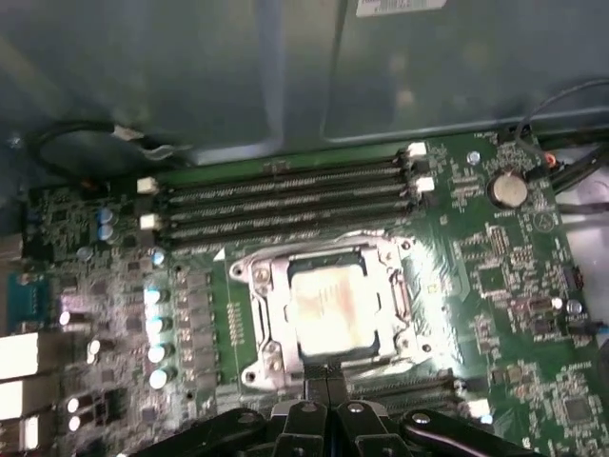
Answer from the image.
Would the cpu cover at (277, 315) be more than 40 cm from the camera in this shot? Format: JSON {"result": false}
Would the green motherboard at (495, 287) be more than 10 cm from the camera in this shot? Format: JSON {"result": true}
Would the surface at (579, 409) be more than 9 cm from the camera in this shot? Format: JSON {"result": true}
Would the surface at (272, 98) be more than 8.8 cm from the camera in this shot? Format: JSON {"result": true}
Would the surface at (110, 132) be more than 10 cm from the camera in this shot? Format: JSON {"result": true}
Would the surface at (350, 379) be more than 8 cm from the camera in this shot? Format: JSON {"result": true}
